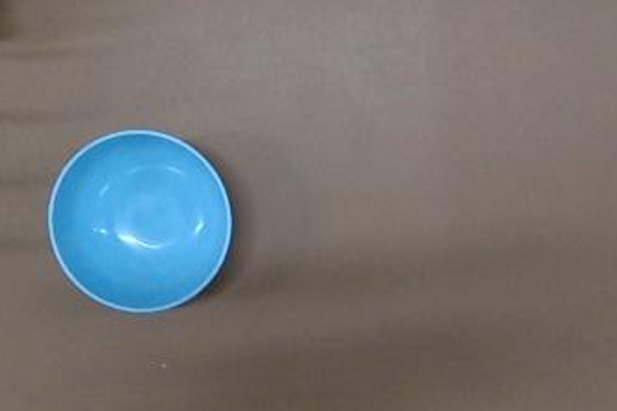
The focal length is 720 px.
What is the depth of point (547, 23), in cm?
56.7
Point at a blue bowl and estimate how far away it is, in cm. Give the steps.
Pixel: (140, 220)
Endpoints: (49, 221), (233, 221)
Apparent size = 233 - 49 = 184 px
Physical size ≈ 13.4 cm
Distance = focal length * physical size / apparent size = 720 * 13.4 / 184 = 52.4 cm
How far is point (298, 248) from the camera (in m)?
0.579
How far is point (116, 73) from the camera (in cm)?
56.8
